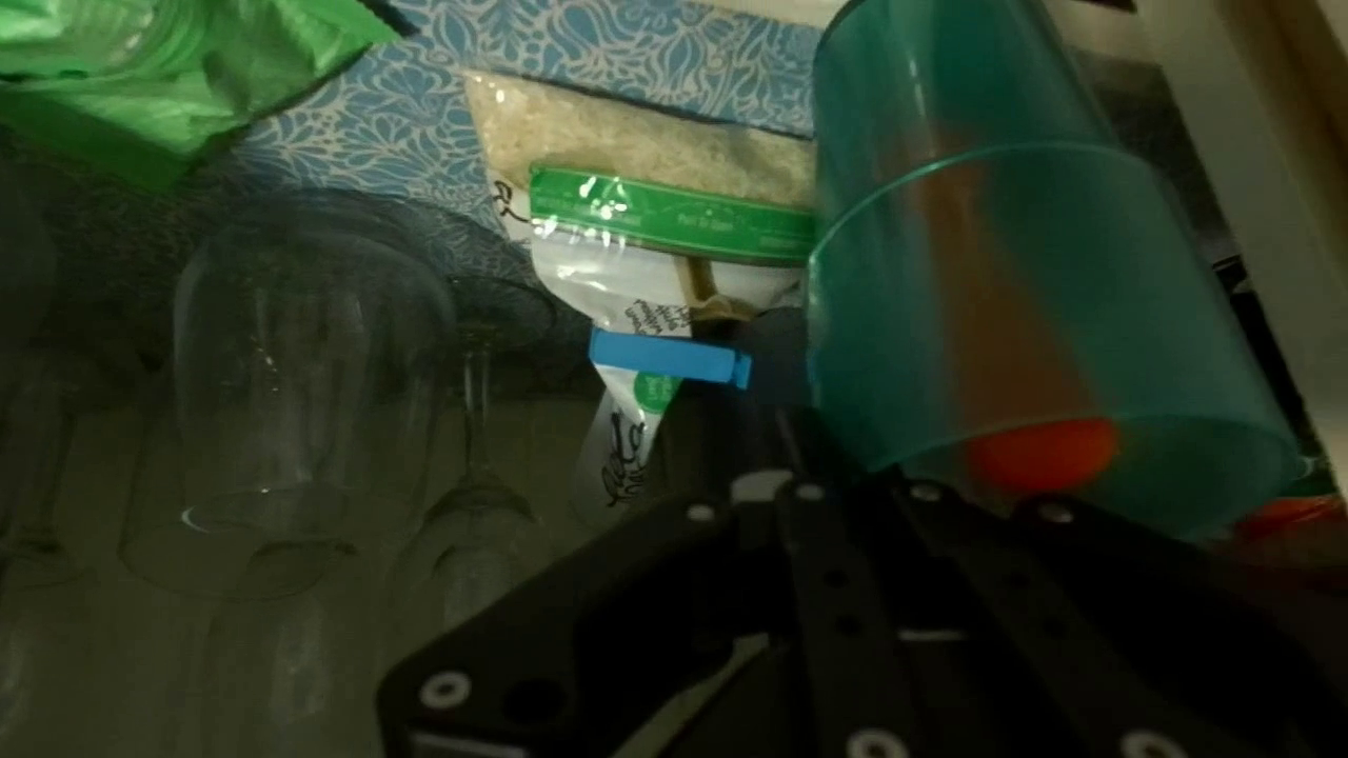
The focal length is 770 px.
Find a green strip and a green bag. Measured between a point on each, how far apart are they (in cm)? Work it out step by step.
Green strip: at (699, 224), depth ≈ 24.6 cm
Green bag: at (138, 77), depth ≈ 18.2 cm
Offset across the image ≈ 13.6 cm
Depth offset = 24.6 - 18.2 = 6.4 cm
Total distance = sqrt(offset across the image^2 + depth offset^2) = sqrt(13.6^2 + 6.4^2) = 15.0 cm
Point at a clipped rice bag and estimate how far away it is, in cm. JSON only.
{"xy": [653, 201], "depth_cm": 24.3}
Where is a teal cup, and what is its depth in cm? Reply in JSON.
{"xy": [1032, 361], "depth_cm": 12.6}
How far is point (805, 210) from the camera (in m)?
0.26
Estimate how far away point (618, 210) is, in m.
0.24
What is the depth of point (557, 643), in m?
0.09
